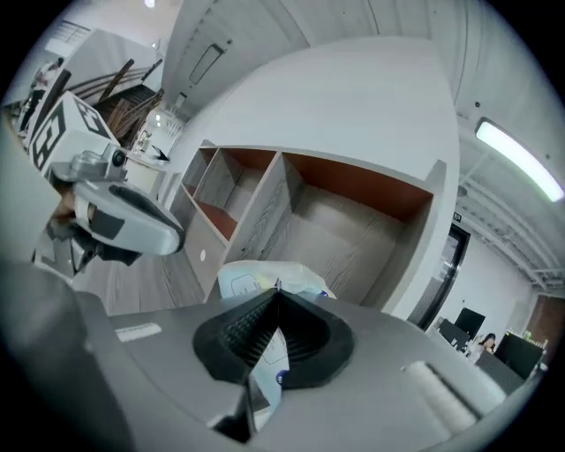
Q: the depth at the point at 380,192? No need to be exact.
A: 17 cm
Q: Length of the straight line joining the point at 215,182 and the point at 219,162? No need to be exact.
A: 7 cm
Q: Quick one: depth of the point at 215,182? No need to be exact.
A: 45 cm
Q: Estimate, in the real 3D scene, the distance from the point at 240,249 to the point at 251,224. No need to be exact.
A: 6 cm
